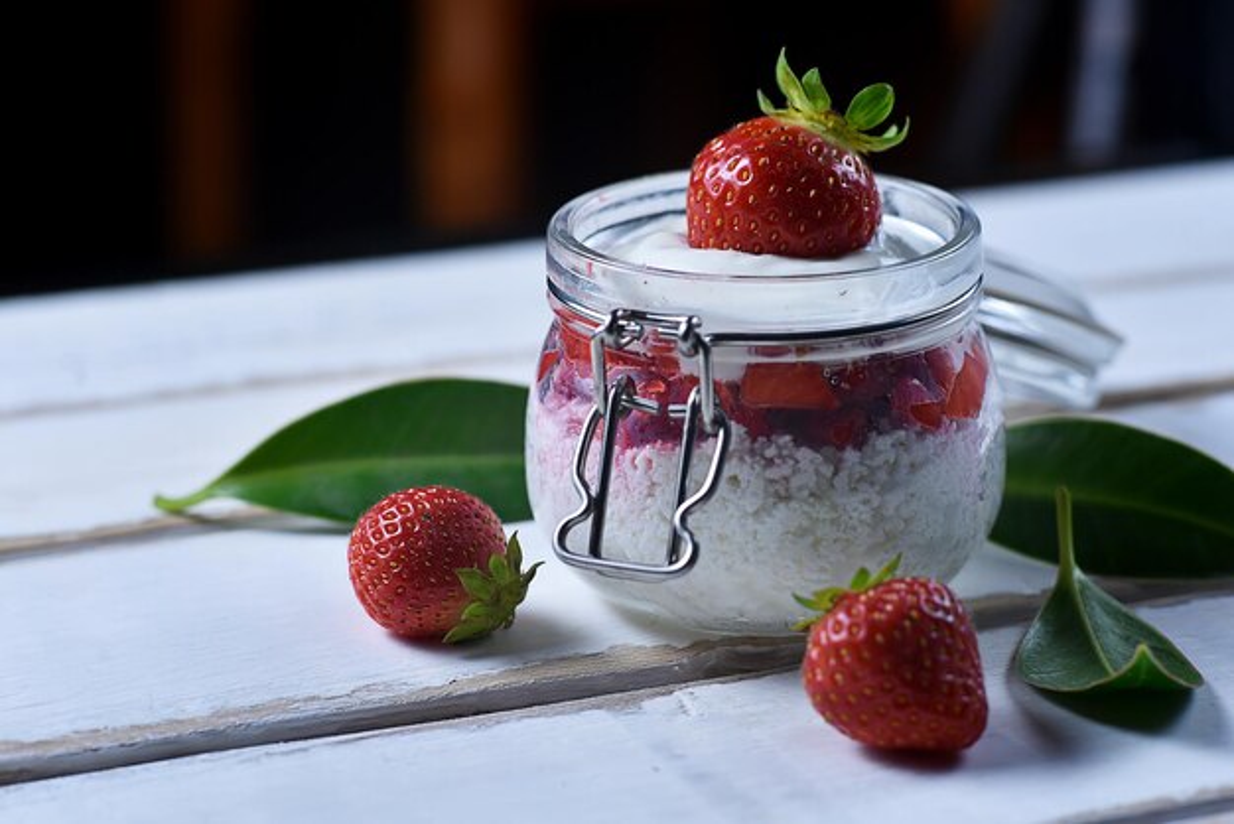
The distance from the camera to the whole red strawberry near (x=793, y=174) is 561 mm.
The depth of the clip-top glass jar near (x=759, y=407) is 549 mm.
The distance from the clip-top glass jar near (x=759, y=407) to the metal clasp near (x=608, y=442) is 30 mm.
